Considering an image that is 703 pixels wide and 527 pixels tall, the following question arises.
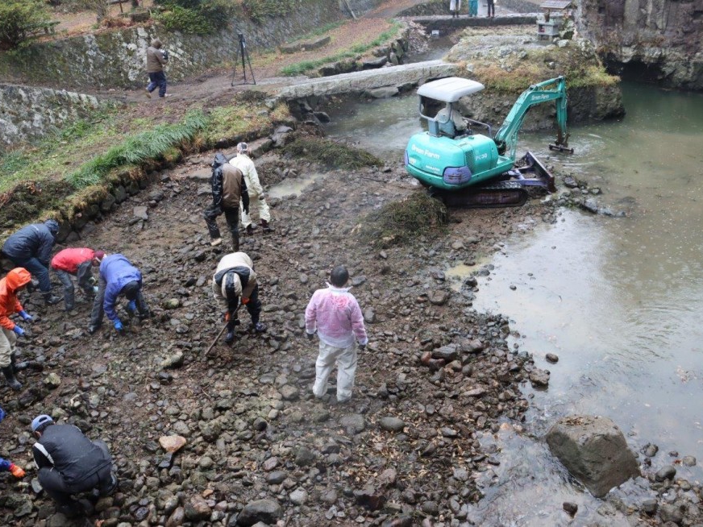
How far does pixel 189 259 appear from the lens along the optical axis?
9.74 m

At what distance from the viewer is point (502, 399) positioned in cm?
711

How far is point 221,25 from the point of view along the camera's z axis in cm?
2068

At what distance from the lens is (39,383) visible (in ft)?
23.4

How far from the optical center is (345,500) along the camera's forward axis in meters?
5.73

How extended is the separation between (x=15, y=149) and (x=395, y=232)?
29.1 feet

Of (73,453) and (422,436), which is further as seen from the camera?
(422,436)

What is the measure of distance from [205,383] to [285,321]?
1.58 m

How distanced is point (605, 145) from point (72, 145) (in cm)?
1354

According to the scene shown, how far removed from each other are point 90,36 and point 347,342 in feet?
49.1

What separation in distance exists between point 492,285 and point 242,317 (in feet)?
13.6

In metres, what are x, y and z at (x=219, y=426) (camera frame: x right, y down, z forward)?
(-1.52, 1.88, 6.48)

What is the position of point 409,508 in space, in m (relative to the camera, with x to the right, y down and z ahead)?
(0.59, 2.48, 5.71)

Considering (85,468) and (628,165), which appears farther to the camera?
(628,165)

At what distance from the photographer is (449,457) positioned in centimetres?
632

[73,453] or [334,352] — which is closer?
[73,453]

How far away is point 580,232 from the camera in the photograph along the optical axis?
10.9 m

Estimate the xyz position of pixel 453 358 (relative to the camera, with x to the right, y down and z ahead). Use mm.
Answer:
(1378, 1292, 7612)

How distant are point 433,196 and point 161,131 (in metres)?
6.64

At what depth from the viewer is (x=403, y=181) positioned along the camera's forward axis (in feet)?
41.8

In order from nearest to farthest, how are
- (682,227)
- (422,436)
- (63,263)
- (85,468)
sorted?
1. (85,468)
2. (422,436)
3. (63,263)
4. (682,227)

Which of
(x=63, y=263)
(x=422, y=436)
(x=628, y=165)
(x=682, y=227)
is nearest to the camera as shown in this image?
(x=422, y=436)

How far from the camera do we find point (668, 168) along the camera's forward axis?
44.4ft
